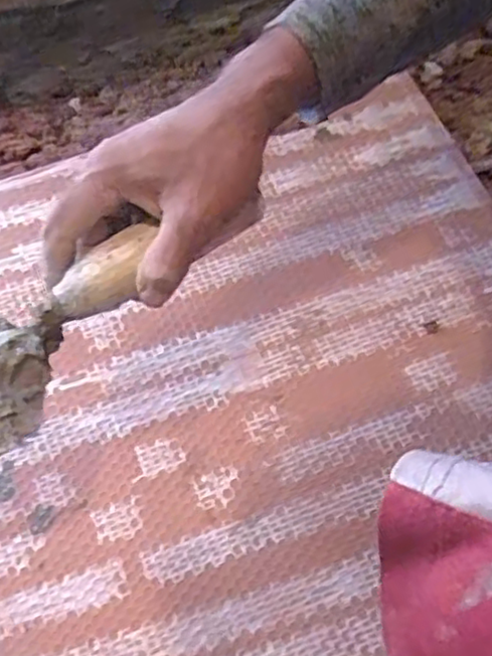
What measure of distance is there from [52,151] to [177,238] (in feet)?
1.72

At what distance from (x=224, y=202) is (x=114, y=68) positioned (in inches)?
27.35

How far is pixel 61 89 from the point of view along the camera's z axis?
951 millimetres

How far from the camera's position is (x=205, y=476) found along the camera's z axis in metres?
0.61

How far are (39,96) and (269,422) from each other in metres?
0.59

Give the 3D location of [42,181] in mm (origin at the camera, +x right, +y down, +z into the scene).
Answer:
(-219, -155, 750)

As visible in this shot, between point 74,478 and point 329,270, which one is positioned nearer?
point 74,478

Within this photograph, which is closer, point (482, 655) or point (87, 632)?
point (482, 655)

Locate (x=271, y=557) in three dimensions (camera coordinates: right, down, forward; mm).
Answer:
(21, 195, 576)

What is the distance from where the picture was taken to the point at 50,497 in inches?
23.42

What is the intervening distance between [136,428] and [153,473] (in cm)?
4.6

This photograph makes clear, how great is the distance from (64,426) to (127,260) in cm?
30.4

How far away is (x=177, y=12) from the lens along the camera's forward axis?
0.94 metres

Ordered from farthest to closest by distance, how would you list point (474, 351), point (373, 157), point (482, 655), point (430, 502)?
point (373, 157) > point (474, 351) > point (430, 502) > point (482, 655)

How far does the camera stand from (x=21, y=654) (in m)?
0.53

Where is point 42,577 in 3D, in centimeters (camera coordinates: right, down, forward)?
(-17.2, 21.1, 56.2)

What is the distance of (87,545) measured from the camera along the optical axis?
1.890ft

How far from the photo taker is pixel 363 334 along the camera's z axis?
2.212 feet

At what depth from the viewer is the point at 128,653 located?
0.54 meters

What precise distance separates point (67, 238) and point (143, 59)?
682mm

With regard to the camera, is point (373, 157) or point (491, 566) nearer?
point (491, 566)

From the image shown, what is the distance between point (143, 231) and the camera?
375mm

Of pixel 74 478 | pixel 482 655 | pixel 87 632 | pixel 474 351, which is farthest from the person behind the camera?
pixel 474 351
